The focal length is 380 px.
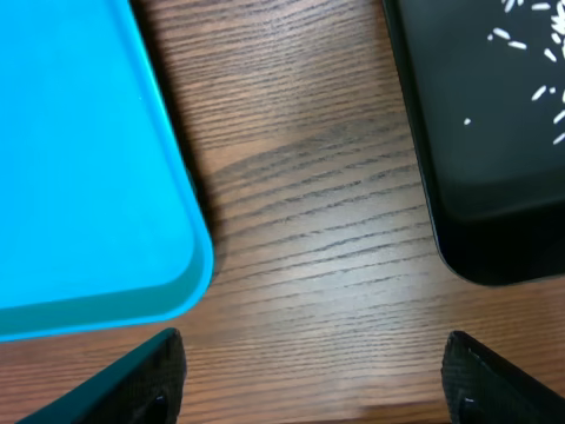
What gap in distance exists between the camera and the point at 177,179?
0.196 meters

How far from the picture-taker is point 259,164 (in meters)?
0.187

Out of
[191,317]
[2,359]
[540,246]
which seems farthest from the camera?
[2,359]

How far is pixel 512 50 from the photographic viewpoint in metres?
0.144

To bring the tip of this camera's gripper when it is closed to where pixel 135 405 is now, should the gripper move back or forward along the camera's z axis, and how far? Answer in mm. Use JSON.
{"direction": "back", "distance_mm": 21}

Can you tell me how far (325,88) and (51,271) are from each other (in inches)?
7.58

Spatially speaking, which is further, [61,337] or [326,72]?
[61,337]

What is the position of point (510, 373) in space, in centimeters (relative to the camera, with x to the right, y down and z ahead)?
(4.2, 3.0, 6.7)

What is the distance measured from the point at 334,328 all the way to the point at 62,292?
166 mm

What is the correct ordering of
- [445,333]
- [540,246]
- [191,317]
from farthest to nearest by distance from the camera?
1. [191,317]
2. [445,333]
3. [540,246]

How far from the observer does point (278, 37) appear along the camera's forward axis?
0.531 feet

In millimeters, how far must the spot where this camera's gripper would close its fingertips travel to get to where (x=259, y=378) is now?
172

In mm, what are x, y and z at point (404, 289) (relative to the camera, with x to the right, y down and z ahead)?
(67, 42, 203)

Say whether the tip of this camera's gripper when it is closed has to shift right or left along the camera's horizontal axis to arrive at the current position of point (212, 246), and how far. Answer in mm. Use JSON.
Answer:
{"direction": "left", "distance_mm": 41}

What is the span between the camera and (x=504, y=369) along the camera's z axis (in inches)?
2.69

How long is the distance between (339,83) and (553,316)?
169 millimetres

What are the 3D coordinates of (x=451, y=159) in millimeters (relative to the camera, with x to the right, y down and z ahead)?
(76, -24, 167)

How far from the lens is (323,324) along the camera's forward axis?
0.222 meters

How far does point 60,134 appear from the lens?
198mm

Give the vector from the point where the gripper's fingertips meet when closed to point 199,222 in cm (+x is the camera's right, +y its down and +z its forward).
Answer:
(-4.6, -3.0, 9.1)

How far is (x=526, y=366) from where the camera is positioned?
212 mm

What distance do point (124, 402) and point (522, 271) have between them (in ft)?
0.484

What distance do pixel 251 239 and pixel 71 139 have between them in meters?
0.102

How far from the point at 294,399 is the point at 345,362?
0.049m

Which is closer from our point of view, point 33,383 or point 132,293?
point 132,293

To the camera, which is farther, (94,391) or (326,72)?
(326,72)

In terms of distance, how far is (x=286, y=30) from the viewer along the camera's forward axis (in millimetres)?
160
